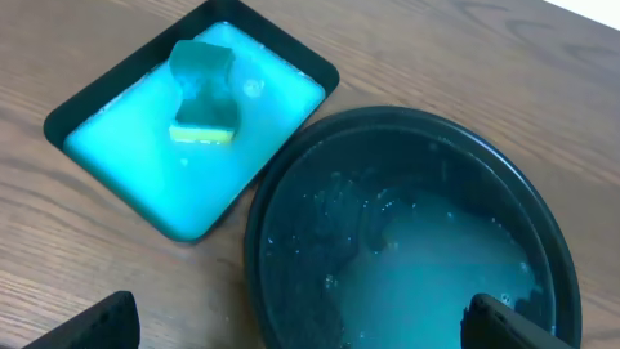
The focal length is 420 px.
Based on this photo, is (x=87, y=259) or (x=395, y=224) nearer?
(x=87, y=259)

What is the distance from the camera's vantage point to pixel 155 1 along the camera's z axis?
0.52 metres

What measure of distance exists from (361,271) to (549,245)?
228 mm

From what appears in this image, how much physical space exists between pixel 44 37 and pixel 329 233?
0.39m

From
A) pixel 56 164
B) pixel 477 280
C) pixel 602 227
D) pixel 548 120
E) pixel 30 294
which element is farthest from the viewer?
pixel 548 120

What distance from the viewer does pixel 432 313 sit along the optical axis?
1.382 feet

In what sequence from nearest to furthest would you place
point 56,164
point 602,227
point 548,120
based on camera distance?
point 56,164
point 602,227
point 548,120

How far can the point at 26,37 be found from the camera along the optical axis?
1.484 feet

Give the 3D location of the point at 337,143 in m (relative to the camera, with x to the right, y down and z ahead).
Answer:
(0.031, -0.036, 0.484)

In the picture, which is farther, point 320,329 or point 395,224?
point 395,224

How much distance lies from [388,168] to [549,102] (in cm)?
30.0

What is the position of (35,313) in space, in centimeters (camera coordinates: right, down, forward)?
(-23.0, 11.7, 34.5)

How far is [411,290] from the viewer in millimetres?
426

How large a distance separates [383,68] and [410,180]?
0.550 ft

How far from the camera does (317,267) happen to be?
0.41 m

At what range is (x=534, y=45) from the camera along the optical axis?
2.151 ft

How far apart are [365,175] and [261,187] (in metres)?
0.12

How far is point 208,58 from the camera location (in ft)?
1.52

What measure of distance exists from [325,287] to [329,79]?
0.24m

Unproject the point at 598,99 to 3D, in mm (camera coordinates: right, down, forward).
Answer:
(436, -113, 634)

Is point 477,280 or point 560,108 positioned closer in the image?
point 477,280

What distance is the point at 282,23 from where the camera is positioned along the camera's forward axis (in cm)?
55.5

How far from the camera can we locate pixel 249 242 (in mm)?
406
